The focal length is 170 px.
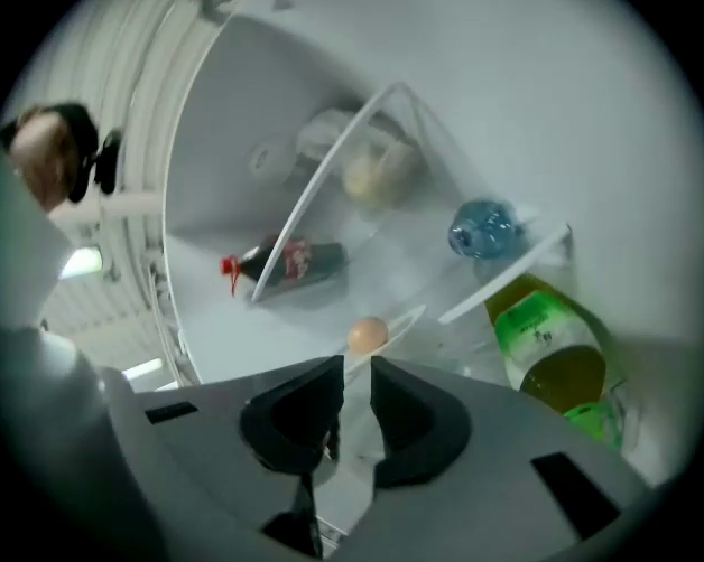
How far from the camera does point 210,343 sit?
0.231m

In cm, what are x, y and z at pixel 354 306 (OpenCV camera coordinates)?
(0.8, 7.7, 51.3)

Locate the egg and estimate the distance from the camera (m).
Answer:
(368, 333), 0.215 m

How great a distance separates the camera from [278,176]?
334mm

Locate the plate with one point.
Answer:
(407, 319)

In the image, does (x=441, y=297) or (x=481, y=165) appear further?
(x=441, y=297)

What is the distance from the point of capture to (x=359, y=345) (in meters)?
0.211

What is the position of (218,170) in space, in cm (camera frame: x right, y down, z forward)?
(-25.9, -21.1, 24.2)

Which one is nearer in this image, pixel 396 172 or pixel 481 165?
pixel 481 165

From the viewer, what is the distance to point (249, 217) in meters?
0.384

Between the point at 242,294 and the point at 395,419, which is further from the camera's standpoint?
the point at 242,294

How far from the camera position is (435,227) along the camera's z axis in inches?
13.88

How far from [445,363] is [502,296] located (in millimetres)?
206

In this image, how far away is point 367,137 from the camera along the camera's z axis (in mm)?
222

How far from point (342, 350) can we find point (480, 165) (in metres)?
0.419

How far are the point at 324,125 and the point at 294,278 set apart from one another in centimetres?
31.1

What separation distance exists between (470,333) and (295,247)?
44.4 cm

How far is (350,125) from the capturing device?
136 mm

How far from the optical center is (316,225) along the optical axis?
500mm
